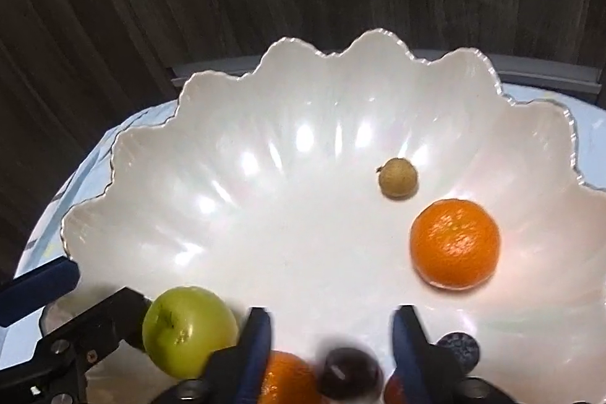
The small tan fruit width?
1) 4.1 cm
2) 2.3 cm
2
How far away from the viewer does the green apple sit?
1) 16.1 cm
2) 24.5 cm
3) 56.8 cm
4) 37.3 cm
1
Which one is more in the foreground, the white scalloped bowl or the small tan fruit?
1) the small tan fruit
2) the white scalloped bowl
1
please estimate depth for the blueberry @ (464, 345)
1) 16.1 cm
2) 34.1 cm
3) 7.6 cm
1
